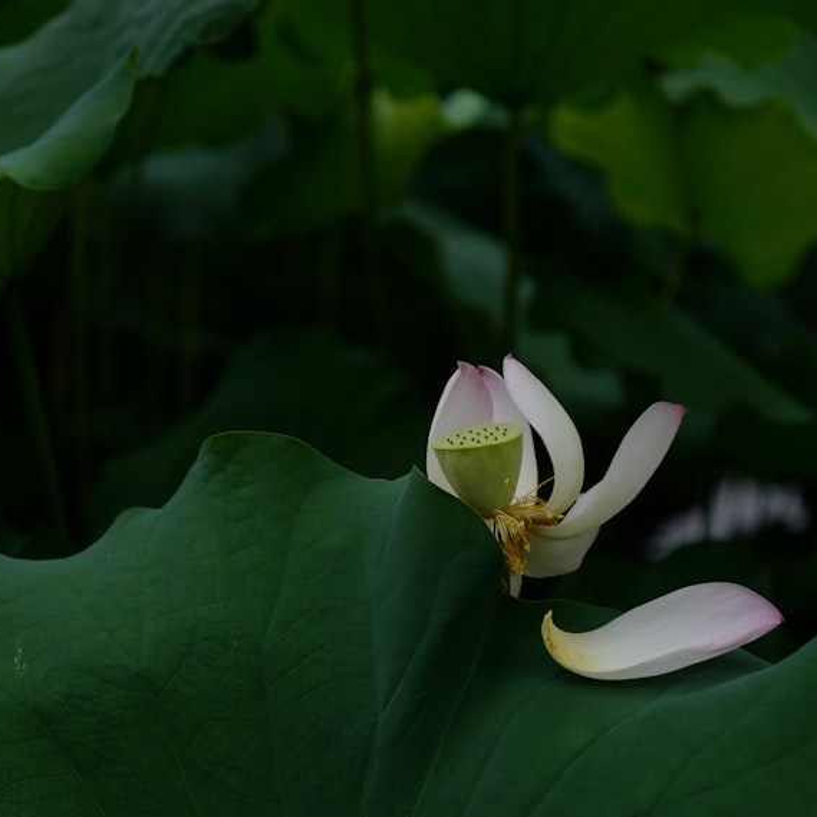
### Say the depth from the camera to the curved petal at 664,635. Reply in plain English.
81.5 cm, roughly.

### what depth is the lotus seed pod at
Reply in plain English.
About 83.6 cm.

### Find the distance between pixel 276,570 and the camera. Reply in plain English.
Estimated at 86.2 cm.

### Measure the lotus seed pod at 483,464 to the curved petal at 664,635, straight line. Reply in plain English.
Approximately 9.6 cm.

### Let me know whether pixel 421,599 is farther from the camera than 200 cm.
no

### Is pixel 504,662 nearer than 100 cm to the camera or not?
yes

